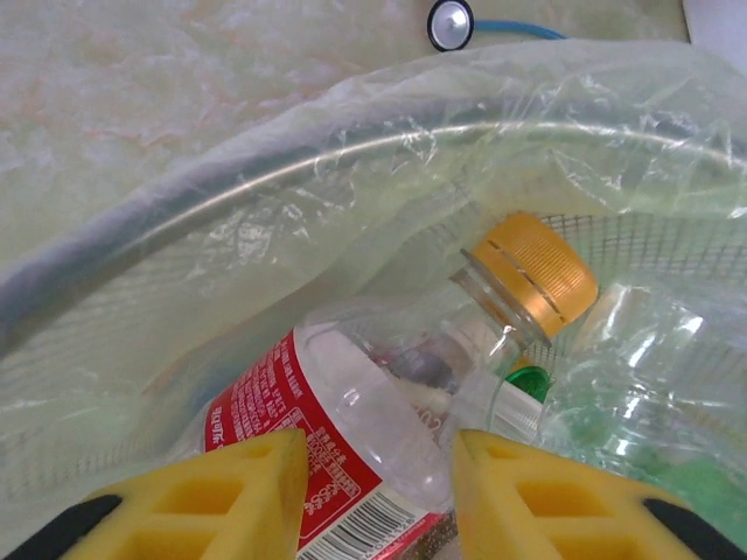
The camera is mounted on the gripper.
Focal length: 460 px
[request] sideways + vertical offset from gripper axis to the blue stethoscope at 452,23
[reply] It needs 61 mm to the right and 74 mm up.
[request] In gripper-forward terms, how far away is the blue stethoscope at 452,23 from the tips?
[reply] Approx. 393 mm.
[request] Q: lateral offset of the red label at 271,399 from the end effector's fingertips.
[reply] Approximately 24 mm to the left.
[request] Along the direction of approach, how far does the red label at 271,399 lie ahead of the tips?
[reply] About 6 mm along the axis.
